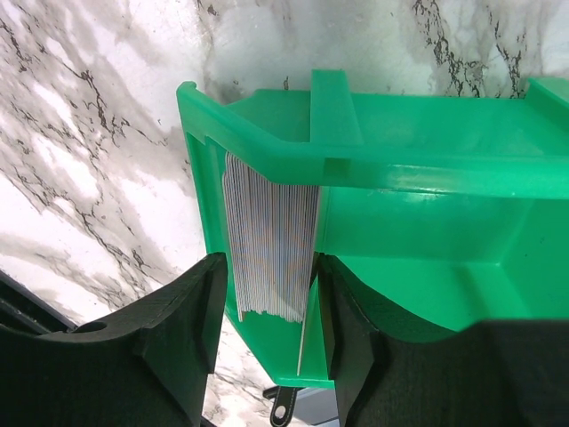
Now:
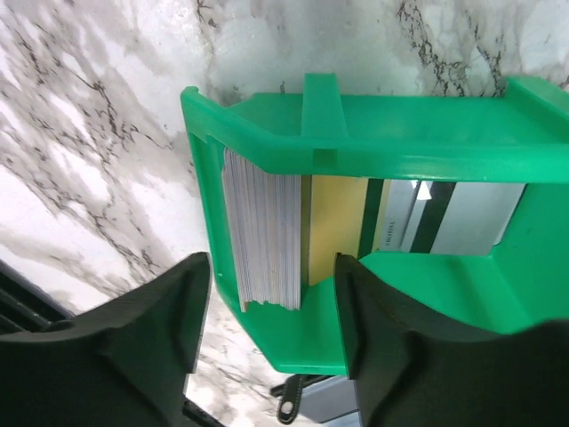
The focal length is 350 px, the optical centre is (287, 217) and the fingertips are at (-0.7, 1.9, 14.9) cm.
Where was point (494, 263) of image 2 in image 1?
[503, 271]
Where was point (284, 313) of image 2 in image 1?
[283, 325]
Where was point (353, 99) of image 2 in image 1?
[362, 98]
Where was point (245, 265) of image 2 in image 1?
[244, 273]
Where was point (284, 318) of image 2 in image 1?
[284, 330]
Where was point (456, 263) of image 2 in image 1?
[463, 270]
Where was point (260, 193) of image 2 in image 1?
[264, 201]
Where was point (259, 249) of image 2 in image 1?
[260, 258]
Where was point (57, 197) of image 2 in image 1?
[42, 192]
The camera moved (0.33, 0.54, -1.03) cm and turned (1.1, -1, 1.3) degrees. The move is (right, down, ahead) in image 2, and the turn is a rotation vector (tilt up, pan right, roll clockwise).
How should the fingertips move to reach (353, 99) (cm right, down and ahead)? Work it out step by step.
Same point in image 1: (362, 98)
Lens distortion: small
With the camera's turn undone = (362, 98) rotated by (-1.1, 1, -1.3) degrees = (365, 103)
Disparity in x = 365 - 353 = 12 px
Pixels from centre = 365 - 287 = 78 px
Depth = (focal length · move right - pixels from centre · move ahead) / disparity = (350 · 0.33 - 78 · (-1.03)) / 12 = (115.5 - (-80.34)) / 12 = 195.84 / 12 = 16.3 cm
Right of the camera = (x - centre x) · depth / focal length = (353 - 287) · 16.3 / 350 = 3.1 cm
Down from the camera = (y - centre y) · depth / focal length = (99 - 217) · 16.3 / 350 = -5.5 cm
From the fingertips = (right, down, depth) - fingertips = (3.1, -5.5, 16.3) - (-0.7, 1.9, 14.9) = (3.8, -7.4, 1.4) cm
If I closed now, would that point be between the fingertips? no
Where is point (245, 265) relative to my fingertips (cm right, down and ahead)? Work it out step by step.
Same point in image 1: (244, 273)
Lens distortion: small
With the camera's turn undone = (244, 273) rotated by (-1.1, 1, -1.3) degrees = (251, 281)
Disparity in y = 281 - 265 = 16 px
Pixels from centre = 281 - 217 = 64 px
Depth = (focal length · move down - pixels from centre · move ahead) / disparity = (350 · 0.54 - 64 · (-1.03)) / 16 = (189 - (-65.92)) / 16 = 254.92 / 16 = 15.9 cm
Right of the camera = (x - centre x) · depth / focal length = (245 - 287) · 15.9 / 350 = -1.9 cm
Down from the camera = (y - centre y) · depth / focal length = (265 - 217) · 15.9 / 350 = 2.2 cm
From the fingertips = (right, down, depth) - fingertips = (-1.9, 2.2, 15.9) - (-0.7, 1.9, 14.9) = (-1.2, 0.3, 1.0) cm
If I closed now, would that point be between the fingertips? yes
